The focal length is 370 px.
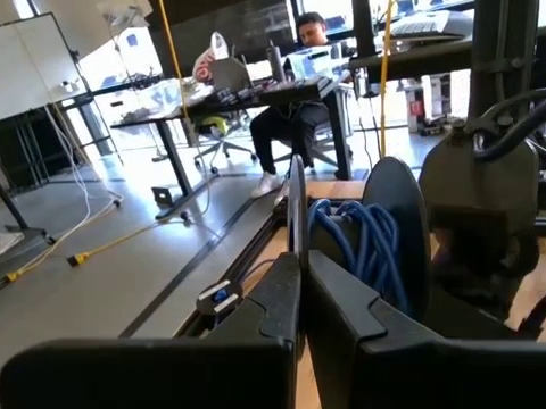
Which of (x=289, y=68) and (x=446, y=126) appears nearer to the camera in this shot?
(x=289, y=68)

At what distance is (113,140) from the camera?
4.842 m

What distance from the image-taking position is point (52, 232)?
135.00 inches

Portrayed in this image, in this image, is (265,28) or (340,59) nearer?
(340,59)

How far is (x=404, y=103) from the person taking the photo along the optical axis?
3.459 metres

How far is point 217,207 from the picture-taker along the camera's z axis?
122.41 inches

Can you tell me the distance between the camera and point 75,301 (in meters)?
2.291

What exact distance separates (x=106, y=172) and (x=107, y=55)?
4.766 feet

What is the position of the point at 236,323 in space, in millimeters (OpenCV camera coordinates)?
(-6, 21, 64)

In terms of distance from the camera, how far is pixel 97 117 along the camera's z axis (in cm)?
482.2

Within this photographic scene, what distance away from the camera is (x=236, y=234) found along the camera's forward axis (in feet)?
8.661

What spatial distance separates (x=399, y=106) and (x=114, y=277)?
9.445ft

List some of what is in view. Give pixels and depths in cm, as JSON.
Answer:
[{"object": "person", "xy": [306, 118], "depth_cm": 276.4}]

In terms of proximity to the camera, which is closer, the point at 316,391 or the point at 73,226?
the point at 316,391

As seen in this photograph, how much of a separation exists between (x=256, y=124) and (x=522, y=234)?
115.43 inches

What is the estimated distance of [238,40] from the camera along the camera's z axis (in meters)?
3.544

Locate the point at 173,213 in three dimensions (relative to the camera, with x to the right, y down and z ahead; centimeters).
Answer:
(-86.3, 7.5, 317.1)

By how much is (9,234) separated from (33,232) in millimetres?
203
